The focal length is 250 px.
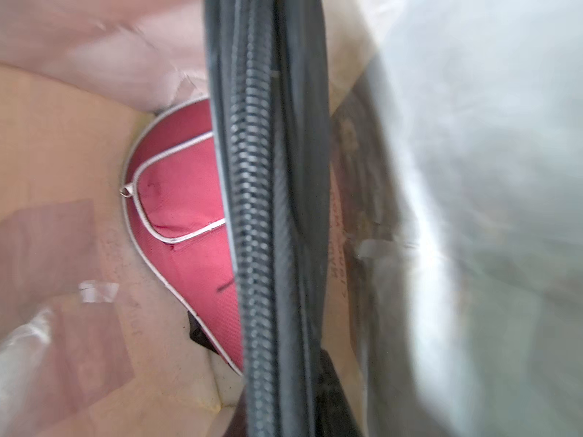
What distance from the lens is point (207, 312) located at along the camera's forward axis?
0.808 ft

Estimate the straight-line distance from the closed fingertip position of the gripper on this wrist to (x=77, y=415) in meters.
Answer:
0.183

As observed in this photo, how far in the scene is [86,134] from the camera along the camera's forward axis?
0.210m

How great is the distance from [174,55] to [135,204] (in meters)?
0.128

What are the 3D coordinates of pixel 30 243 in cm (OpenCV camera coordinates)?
(-19.1, 1.7, 17.7)

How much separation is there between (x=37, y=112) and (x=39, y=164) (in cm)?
3.5

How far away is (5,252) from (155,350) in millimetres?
133

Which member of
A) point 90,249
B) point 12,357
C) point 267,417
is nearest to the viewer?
point 267,417

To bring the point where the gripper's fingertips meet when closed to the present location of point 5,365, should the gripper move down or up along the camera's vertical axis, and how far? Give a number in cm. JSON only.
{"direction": "down", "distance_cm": 3.4}

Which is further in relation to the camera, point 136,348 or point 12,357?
point 136,348

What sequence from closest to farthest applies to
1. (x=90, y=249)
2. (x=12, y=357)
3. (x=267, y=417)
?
(x=267, y=417) → (x=12, y=357) → (x=90, y=249)

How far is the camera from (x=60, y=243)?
0.641 ft

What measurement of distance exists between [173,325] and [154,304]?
0.028 metres

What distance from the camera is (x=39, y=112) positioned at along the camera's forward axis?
17.9 centimetres

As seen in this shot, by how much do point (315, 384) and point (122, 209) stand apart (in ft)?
0.833

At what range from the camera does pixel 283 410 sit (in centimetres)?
5.6

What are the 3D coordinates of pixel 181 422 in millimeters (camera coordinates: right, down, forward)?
(-100, 173, 221)

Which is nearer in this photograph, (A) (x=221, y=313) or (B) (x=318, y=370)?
(B) (x=318, y=370)

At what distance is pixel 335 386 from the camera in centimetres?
6.7

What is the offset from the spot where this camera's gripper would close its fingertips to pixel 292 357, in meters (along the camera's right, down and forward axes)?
(0.000, -0.021, -0.038)

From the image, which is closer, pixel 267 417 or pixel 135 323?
pixel 267 417

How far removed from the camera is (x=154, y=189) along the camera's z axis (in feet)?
0.768

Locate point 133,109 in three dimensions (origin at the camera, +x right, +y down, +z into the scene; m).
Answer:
(-0.154, -0.099, 0.239)

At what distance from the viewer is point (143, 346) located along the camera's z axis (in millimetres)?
225

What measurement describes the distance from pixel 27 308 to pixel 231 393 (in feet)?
0.623

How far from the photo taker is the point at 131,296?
23.1 cm

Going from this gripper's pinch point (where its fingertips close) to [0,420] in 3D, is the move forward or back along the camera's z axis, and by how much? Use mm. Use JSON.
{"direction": "forward", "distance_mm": 45}
